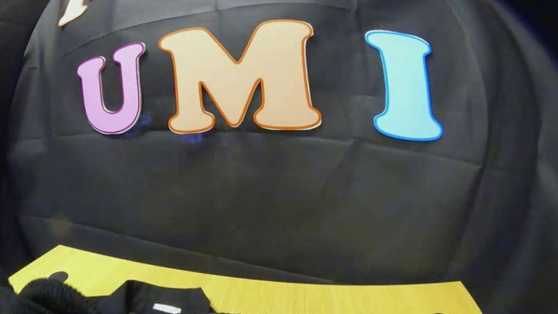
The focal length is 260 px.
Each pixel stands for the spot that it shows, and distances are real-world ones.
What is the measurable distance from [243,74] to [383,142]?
0.341m

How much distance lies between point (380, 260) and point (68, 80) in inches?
41.68

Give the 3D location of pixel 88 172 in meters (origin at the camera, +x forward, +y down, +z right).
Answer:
(0.642, 0.018, -0.557)

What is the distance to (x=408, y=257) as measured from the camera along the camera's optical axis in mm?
543

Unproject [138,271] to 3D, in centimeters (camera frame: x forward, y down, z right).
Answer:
(45.2, 26.6, -29.4)

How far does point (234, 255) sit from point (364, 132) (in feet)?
1.493

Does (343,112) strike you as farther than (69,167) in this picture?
No

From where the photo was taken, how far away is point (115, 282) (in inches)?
15.52

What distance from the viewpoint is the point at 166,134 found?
2.010 feet

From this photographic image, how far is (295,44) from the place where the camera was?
0.561 metres

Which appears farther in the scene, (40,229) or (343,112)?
(40,229)

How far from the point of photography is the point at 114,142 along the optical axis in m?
0.628

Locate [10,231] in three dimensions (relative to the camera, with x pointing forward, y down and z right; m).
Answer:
(0.590, 0.243, -1.036)

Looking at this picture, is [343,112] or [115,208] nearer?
[343,112]

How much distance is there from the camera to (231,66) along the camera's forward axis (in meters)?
0.581

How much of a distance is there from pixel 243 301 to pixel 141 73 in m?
0.659

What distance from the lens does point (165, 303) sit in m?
0.343

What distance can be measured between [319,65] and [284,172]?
0.289 m

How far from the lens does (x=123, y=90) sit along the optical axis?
613 mm

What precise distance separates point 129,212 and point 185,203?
0.188 meters

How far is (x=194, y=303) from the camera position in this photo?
35.3cm
